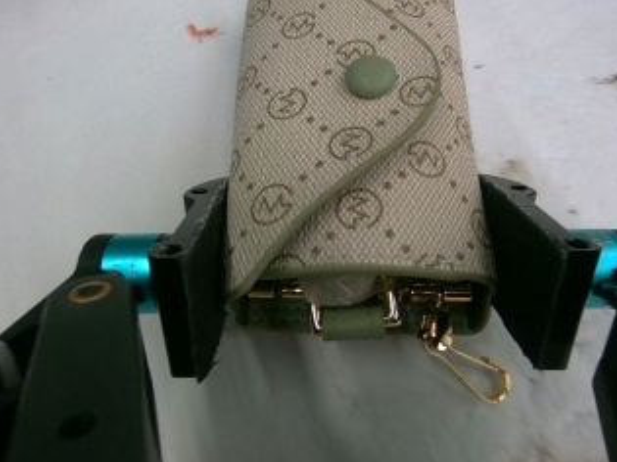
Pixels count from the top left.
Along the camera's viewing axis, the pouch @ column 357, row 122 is 8.5cm out.
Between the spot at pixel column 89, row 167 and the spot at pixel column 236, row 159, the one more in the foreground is the spot at pixel column 236, row 159.
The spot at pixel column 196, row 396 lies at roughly 10.1cm from the camera.
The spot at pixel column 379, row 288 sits 8.6cm from the camera.
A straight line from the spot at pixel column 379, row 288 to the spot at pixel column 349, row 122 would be 3.4cm long.
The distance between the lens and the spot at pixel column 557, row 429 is 9.3cm.
